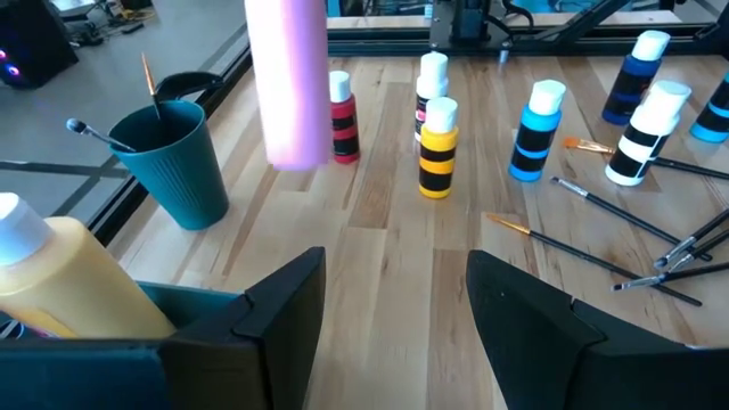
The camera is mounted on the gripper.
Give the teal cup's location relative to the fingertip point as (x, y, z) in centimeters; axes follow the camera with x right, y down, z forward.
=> (-17.1, -5.6, 19.2)
